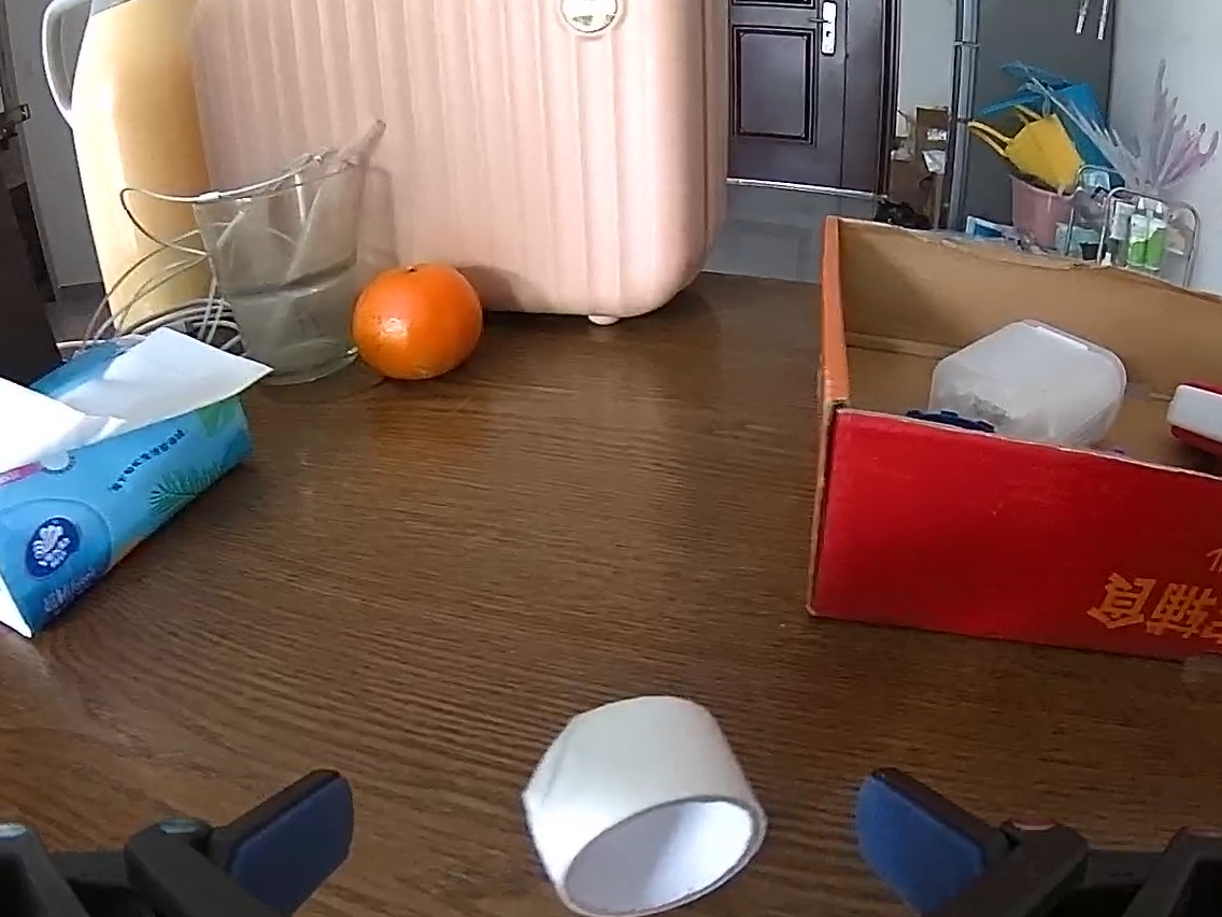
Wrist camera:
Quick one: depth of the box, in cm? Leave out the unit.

19.1

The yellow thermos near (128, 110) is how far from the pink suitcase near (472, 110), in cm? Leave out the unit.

26.5

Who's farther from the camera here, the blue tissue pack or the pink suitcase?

pink suitcase

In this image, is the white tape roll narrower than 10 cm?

yes

